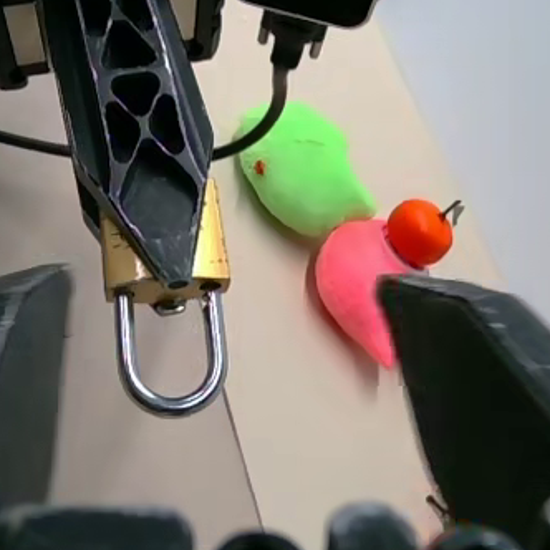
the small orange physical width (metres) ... 0.042
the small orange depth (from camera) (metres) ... 0.387
